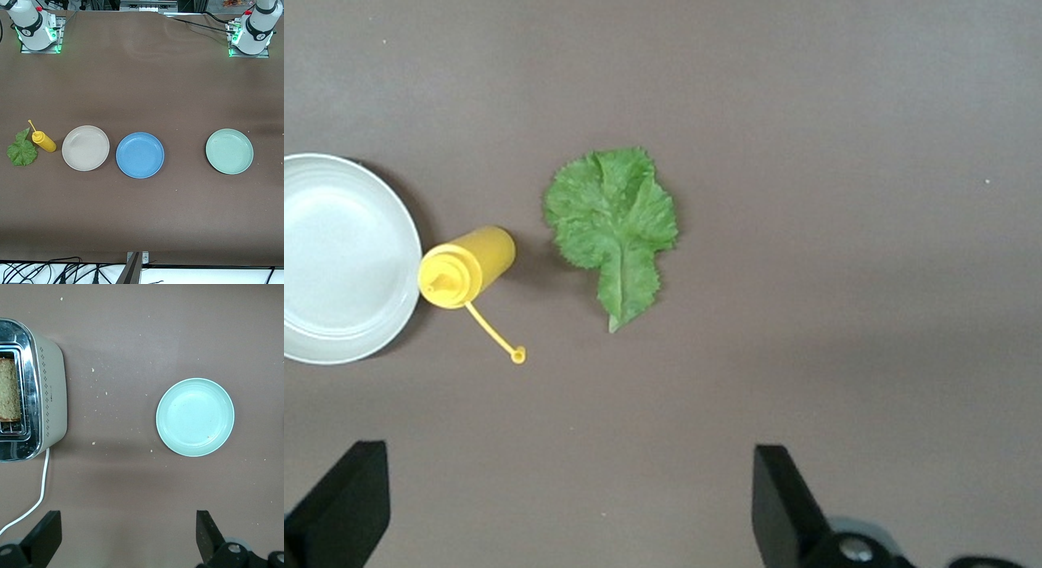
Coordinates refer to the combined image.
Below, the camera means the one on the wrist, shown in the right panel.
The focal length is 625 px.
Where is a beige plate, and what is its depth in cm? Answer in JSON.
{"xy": [318, 256], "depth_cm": 59.4}
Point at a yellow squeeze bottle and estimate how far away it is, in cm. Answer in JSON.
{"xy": [467, 269], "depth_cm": 44.6}
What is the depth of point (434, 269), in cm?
44.4
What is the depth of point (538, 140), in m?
0.579
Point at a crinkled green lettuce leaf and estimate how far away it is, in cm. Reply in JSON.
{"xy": [614, 227], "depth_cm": 56.7}
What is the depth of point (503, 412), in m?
0.616
